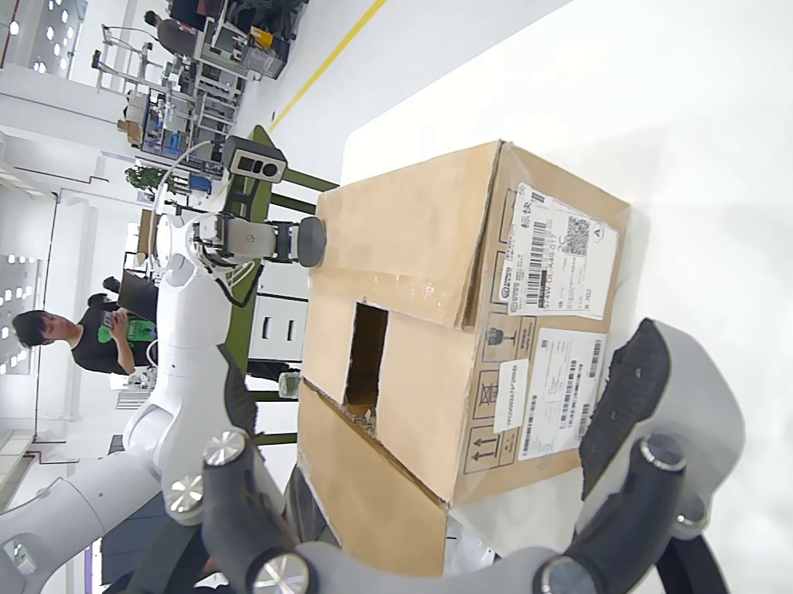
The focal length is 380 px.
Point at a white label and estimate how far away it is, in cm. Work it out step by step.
Pixel: (568, 358)
Endpoints: (551, 453), (573, 331)
Size in pixels = √((573 − 551)² + (453 − 331)²) = 124 px
True size ≈ 9.9 cm
Depth = focal length × true size ÷ size in pixels = 380 × 9.9 ÷ 124 = 30.3 cm
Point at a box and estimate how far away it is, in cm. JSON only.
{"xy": [465, 279], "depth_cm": 23.6}
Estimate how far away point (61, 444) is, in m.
4.87
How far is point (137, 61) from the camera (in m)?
4.50
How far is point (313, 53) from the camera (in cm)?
310.1
